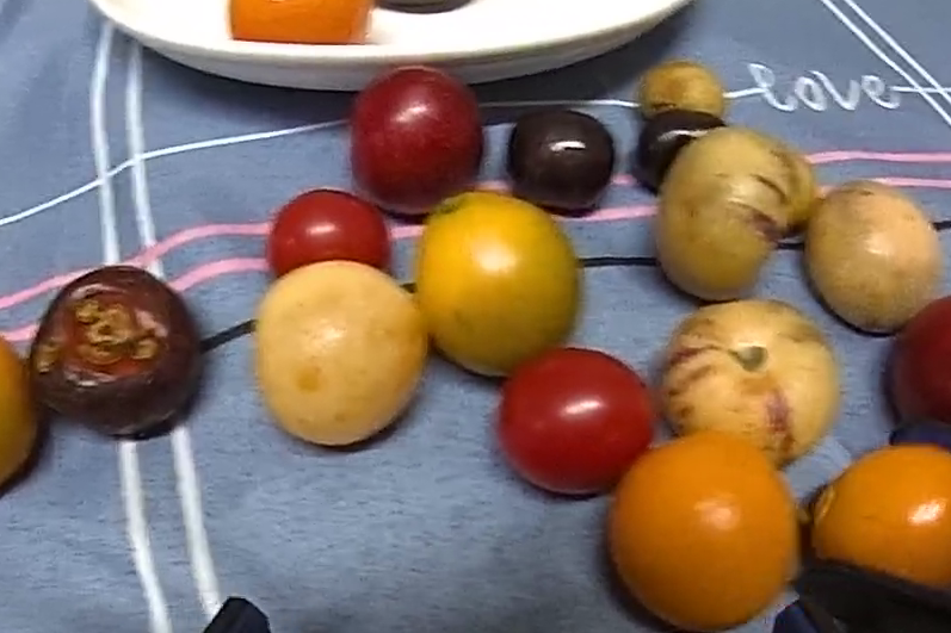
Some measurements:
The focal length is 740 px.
If this photo were flipped vertically, top to bottom, would the yellow tomato at (x=494, y=272) be on the right or left side of the pale yellow fruit at (x=335, y=331)?
right
If the red tomato at (x=574, y=411) drifted to the right in the image and the pale yellow fruit at (x=335, y=331) didn't move, would the two get closer horizontally?
no
Which of the yellow tomato at (x=494, y=272) or the red tomato at (x=574, y=411) has the larger y coordinate if y increases downward in the image?
the red tomato
